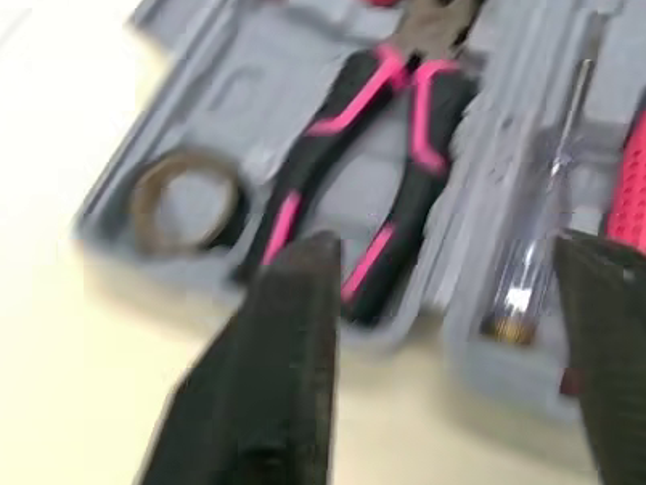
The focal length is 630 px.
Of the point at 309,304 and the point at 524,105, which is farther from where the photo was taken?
the point at 524,105

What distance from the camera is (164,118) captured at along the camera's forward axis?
233 mm

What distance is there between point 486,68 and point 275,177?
0.271 ft

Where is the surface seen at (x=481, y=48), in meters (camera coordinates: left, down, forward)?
(-0.056, -0.069, 0.217)

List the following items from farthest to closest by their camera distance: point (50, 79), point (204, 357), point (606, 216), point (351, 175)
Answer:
1. point (50, 79)
2. point (351, 175)
3. point (606, 216)
4. point (204, 357)

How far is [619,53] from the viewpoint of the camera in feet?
0.668

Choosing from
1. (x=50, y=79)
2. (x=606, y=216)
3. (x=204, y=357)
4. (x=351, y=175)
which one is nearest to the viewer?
(x=204, y=357)

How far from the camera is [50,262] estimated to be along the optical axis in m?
0.233

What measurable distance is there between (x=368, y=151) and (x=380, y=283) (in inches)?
2.02

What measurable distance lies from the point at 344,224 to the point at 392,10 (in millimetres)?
94

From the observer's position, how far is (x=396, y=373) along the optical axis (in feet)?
0.617

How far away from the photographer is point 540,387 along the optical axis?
0.542 ft

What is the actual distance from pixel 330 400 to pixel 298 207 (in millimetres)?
133

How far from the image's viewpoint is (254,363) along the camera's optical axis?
0.215 ft

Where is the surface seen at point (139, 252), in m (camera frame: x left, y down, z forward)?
(0.059, 0.003, 0.212)

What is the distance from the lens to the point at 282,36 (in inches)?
9.77

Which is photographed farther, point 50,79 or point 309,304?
point 50,79

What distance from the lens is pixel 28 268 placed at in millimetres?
234

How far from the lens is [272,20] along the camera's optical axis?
0.253 meters

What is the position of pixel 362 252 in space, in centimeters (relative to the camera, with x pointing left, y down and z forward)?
(-1.3, 0.3, 19.9)

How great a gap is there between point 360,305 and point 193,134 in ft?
0.316

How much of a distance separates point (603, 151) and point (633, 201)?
24 millimetres

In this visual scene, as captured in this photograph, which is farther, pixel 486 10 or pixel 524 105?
pixel 486 10
